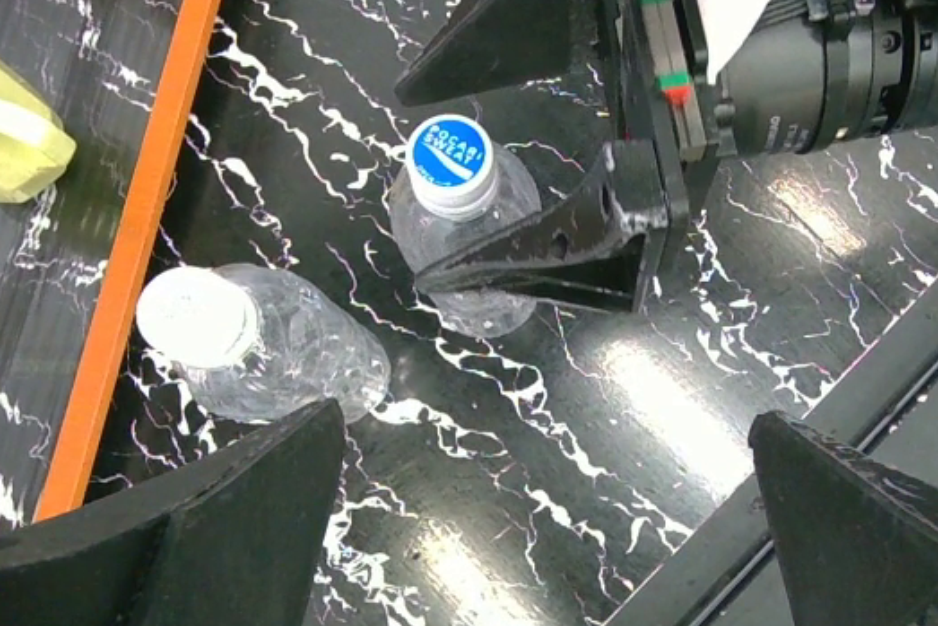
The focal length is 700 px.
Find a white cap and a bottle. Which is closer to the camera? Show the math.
White cap: at (196, 318), depth ≈ 22.2 cm
Bottle: at (260, 345), depth ≈ 25.4 cm
Comparison: 22.2 < 25.4
Answer: white cap
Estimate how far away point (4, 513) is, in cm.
40.8
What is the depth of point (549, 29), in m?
0.243
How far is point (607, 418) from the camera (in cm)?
43.2
